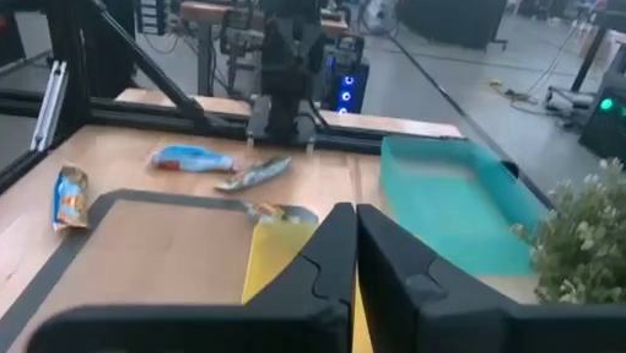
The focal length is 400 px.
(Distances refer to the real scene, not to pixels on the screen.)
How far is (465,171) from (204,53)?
1.580 meters

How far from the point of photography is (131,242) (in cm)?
47.8

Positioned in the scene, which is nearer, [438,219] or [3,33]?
[438,219]

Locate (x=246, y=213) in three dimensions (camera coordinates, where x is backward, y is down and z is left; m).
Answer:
(-0.554, 0.050, 0.093)

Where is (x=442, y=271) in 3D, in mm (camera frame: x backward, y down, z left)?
(-69, 16, -23)

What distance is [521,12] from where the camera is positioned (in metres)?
4.722

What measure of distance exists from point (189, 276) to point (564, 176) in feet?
9.609

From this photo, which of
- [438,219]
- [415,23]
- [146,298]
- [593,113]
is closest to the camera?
[146,298]

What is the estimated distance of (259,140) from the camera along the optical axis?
2.372 ft

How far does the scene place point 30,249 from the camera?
44.9 centimetres

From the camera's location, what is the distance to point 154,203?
1.794 ft

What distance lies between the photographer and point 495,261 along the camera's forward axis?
491mm

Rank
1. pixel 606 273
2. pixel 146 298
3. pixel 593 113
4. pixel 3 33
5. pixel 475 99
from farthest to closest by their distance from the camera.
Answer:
pixel 475 99, pixel 593 113, pixel 3 33, pixel 146 298, pixel 606 273

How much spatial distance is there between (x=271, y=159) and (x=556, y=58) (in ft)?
16.286

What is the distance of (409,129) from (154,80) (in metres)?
0.523

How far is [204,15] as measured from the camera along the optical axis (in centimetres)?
181.2

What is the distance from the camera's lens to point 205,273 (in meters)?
0.452

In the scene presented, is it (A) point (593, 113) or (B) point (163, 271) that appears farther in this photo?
(A) point (593, 113)

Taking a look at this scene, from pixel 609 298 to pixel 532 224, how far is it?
28.0 cm

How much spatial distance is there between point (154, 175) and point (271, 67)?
0.826ft

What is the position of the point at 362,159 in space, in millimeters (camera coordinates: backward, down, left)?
(-739, -33, -94)

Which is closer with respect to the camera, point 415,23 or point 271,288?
point 271,288

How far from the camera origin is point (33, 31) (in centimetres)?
305.1
